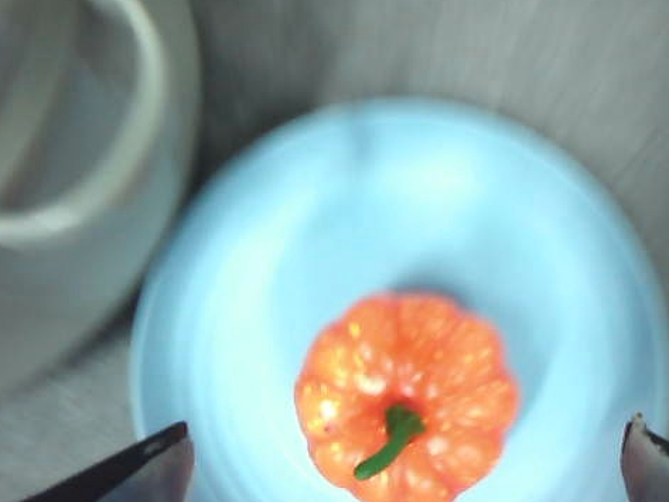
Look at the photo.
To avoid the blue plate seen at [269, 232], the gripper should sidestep right.
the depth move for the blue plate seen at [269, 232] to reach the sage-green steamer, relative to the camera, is closer
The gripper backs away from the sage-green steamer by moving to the right.
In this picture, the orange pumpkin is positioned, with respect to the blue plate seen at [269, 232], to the right.
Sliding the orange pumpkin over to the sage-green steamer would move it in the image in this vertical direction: up.
